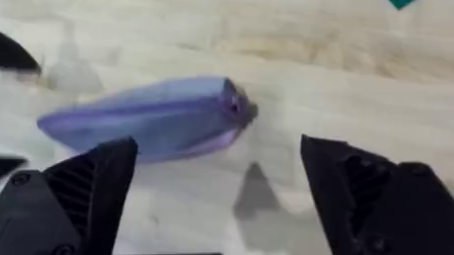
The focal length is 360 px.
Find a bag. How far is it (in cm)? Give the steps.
Position in the image: (147, 128)
Opposite edges: (63, 144), (248, 102)
Size in the image = √((248 − 63)² + (144 − 102)²) = 190 px
Actual size ≈ 20.5 cm
Distance from the camera = focal length × actual size / size in the image = 360 × 20.5 / 190 = 38.8 cm
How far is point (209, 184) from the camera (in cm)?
40.2
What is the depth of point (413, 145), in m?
0.352
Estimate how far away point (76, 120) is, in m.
0.360
